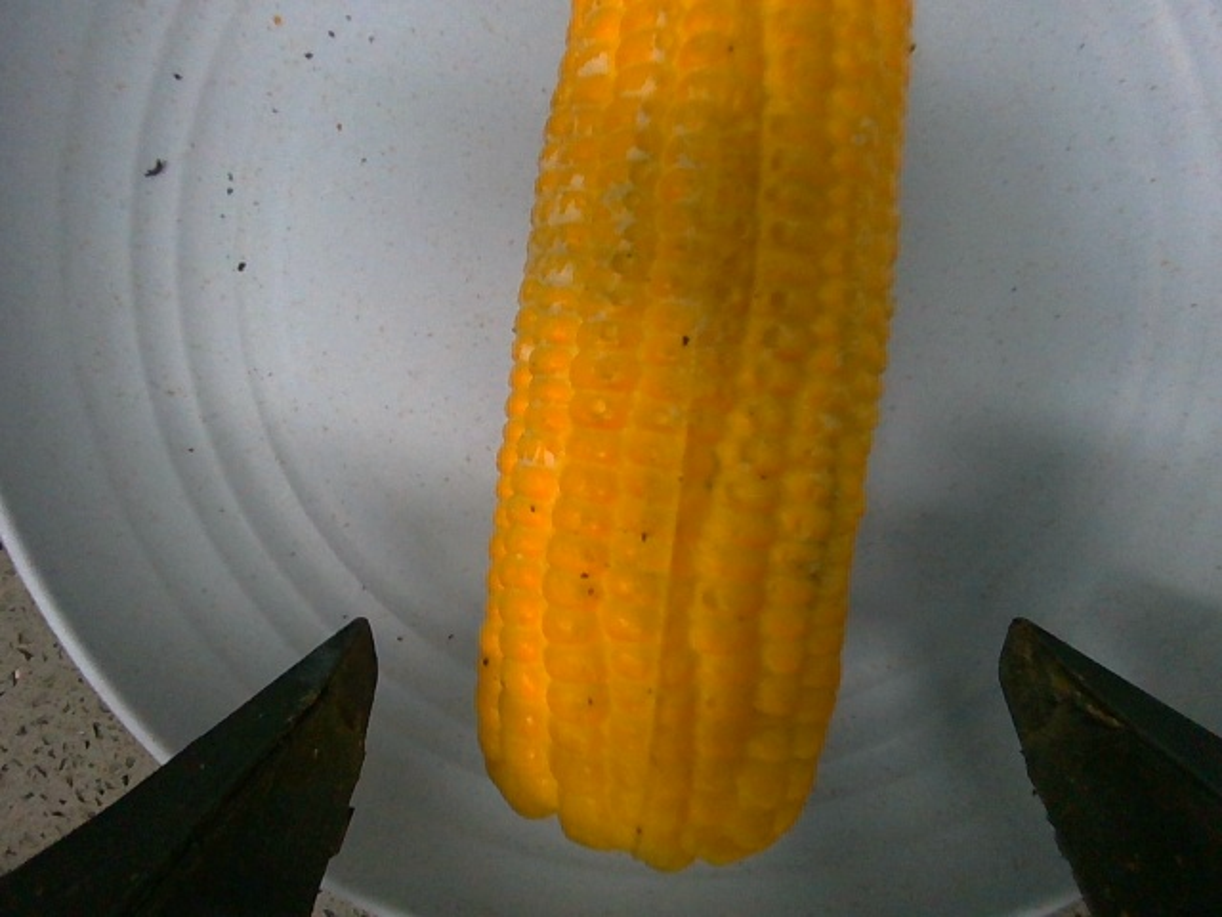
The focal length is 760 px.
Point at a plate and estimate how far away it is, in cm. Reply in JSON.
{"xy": [264, 201], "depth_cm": 12.7}
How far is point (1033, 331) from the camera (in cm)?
12.8
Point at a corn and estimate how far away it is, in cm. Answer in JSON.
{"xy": [707, 310], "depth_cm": 8.5}
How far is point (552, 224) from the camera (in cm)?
9.3
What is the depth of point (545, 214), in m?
0.095
